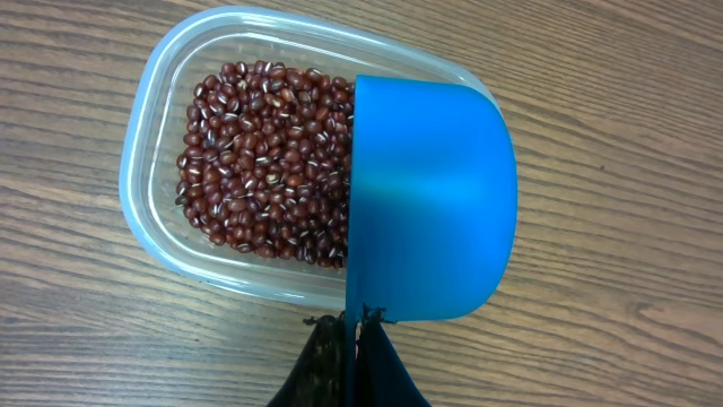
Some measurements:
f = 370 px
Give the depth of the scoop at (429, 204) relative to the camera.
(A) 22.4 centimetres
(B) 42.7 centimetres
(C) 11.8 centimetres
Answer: C
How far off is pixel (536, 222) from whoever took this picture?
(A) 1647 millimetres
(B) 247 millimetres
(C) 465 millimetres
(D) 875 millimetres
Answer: B
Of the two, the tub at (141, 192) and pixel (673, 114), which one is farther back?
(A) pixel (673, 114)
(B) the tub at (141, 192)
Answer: A
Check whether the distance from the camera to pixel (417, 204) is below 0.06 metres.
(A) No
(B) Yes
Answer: A
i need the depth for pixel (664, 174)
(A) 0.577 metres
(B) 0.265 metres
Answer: B
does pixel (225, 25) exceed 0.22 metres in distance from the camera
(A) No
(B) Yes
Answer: A
